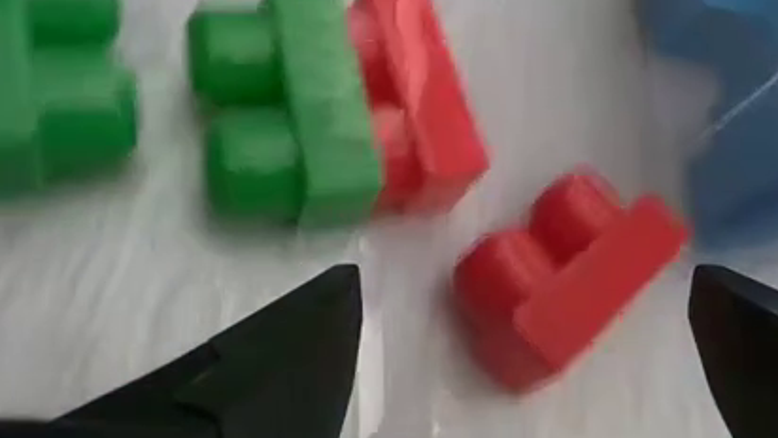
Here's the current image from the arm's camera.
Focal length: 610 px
Q: Suppose the frame gets spun around a half turn. Would the lone red block at (569, 274) then be to the left or right of the green block at (6, 48)?
A: left
Q: Which border of the frame, left or right, lies furthest from the lone red block at (569, 274)?
A: left
Q: If the photo were rotated 360 degrees, which side would the green block at (6, 48) end up on, left or right?
A: left
